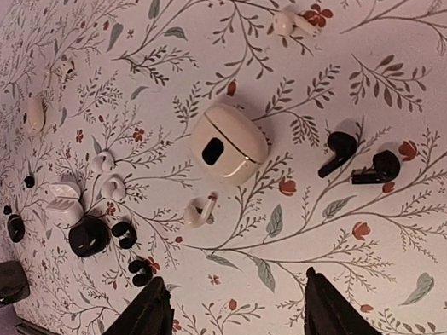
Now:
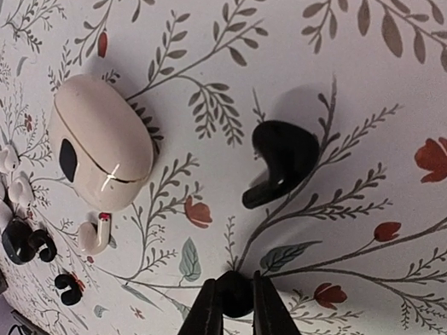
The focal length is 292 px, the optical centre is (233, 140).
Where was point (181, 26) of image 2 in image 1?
[289, 86]
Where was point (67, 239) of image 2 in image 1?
[157, 225]
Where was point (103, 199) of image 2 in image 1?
[236, 174]
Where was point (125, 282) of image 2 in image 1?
[212, 252]
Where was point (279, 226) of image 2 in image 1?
[334, 189]
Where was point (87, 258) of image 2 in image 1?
[175, 239]
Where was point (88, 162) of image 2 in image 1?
[233, 151]
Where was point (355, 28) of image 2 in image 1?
[372, 94]
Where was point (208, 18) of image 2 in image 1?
[304, 83]
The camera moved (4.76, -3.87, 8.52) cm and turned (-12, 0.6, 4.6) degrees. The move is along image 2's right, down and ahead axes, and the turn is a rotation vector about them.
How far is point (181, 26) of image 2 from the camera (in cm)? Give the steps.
Same point in image 1: (289, 86)
Lens distortion: too large to triangulate
Depth ≈ 9.0 cm
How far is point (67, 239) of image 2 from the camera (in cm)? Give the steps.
Same point in image 1: (157, 225)
Lens distortion: too large to triangulate
Depth ≈ 16.9 cm
